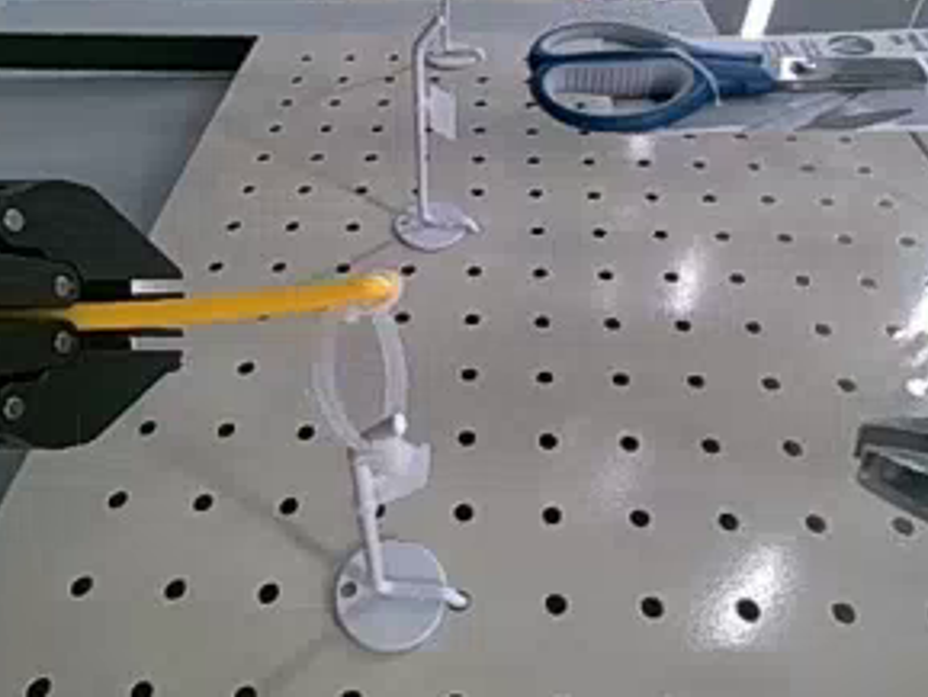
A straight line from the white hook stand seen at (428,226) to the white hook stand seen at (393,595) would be 17 centimetres long.
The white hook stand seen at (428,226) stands 7 centimetres high.
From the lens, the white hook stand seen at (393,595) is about 21 centimetres away.
